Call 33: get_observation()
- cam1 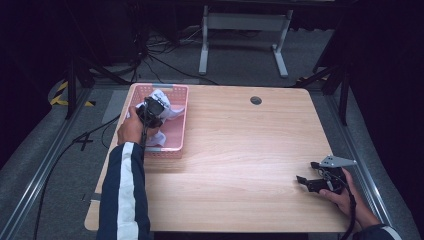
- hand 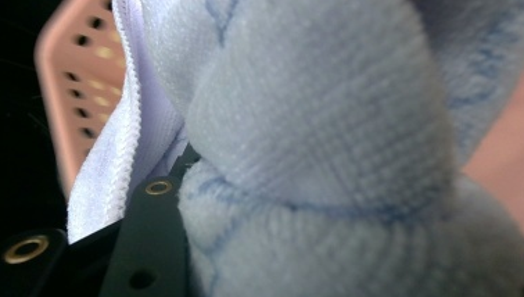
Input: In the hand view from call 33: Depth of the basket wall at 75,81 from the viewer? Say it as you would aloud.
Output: one hundred eighty-three millimetres
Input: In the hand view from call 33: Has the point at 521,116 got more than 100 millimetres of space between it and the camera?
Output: yes
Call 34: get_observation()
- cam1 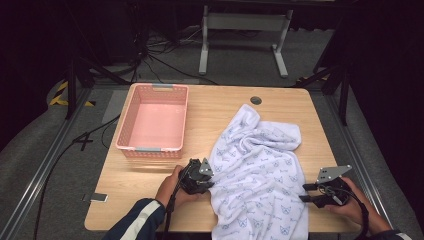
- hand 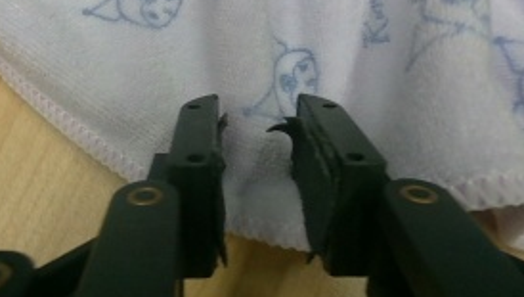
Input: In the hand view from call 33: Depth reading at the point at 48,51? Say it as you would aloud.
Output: one hundred seventy-six millimetres
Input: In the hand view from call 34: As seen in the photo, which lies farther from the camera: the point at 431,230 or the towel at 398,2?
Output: the towel at 398,2
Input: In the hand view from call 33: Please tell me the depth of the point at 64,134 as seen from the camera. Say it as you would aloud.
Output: one hundred fifty-three millimetres
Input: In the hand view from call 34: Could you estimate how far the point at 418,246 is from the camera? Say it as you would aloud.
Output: sixty-three millimetres
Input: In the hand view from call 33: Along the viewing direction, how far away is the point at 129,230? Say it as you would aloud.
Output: seventy-two millimetres
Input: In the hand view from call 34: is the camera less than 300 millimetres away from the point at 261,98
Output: yes
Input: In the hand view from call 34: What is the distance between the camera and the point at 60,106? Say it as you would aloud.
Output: one hundred one millimetres
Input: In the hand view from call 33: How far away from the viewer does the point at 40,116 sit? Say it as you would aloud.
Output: one thousand forty-eight millimetres
